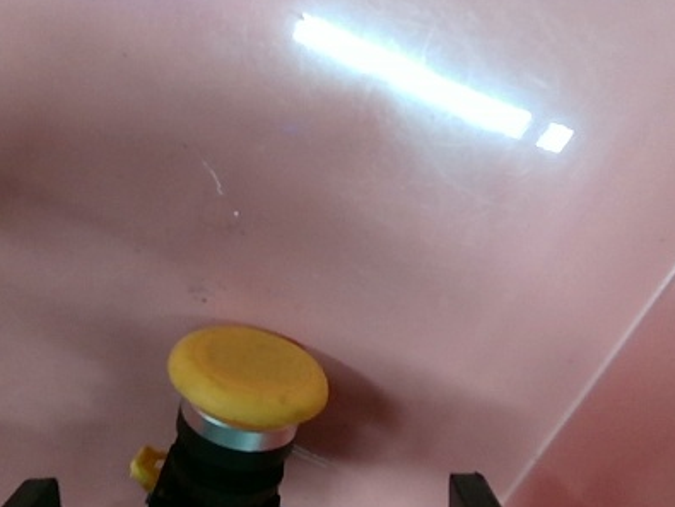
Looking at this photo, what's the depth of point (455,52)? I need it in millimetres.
about 162 mm

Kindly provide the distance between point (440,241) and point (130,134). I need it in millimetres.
about 82 mm

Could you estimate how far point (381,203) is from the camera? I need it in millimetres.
about 169 mm

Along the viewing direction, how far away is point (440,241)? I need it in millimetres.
about 171 mm

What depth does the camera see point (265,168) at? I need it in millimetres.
about 166 mm

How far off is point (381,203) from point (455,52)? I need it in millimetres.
about 40 mm

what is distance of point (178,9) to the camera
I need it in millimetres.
about 158 mm

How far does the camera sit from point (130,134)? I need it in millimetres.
about 163 mm

